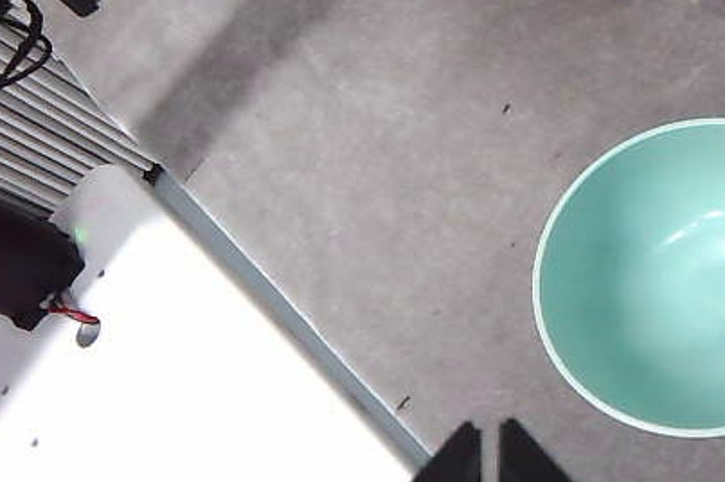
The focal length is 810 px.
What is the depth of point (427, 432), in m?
0.37
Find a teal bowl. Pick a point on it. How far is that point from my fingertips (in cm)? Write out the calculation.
Where the fingertips would meet: at (492, 447), depth ≈ 12.3 cm
Teal bowl: at (706, 277), depth ≈ 33.8 cm
Ahead = object depth - fingertip depth = 33.8 - 12.3 = 21.5 cm
Right of the fingertips ≈ 9.1 cm
Down from the fingertips ≈ -1.9 cm
Distance = sqrt(ahead^2 + right^2 + down^2) = sqrt(21.5^2 + 9.1^2 + (-1.9)^2) = 23.4 cm
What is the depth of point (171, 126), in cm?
52.7
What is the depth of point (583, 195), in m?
0.33
